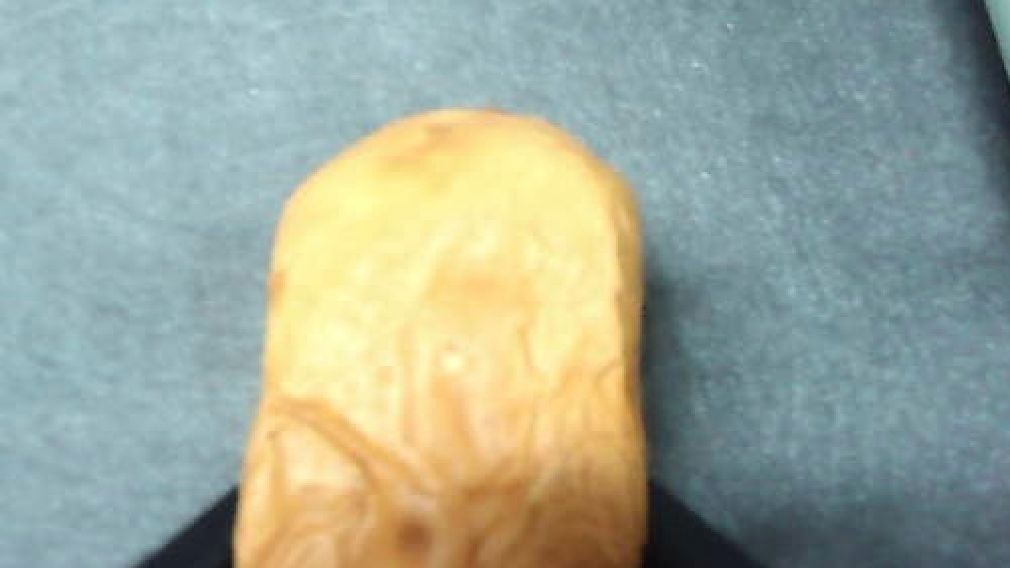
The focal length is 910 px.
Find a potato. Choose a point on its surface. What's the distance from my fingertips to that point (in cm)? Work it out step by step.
Where the fingertips would meet: at (443, 500), depth ≈ 12.3 cm
Potato: at (451, 409), depth ≈ 8.9 cm
Forward = object depth - fingertip depth = 8.9 - 12.3 = -3.4 cm
Right of the fingertips ≈ 0.0 cm
Down from the fingertips ≈ -1.7 cm
Straight-line distance = sqrt(forward^2 + right^2 + down^2) = sqrt((-3.4)^2 + 0.0^2 + (-1.7)^2) = 3.8 cm
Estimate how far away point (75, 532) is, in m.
0.139
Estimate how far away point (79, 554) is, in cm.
13.8
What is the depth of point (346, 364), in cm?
9.1
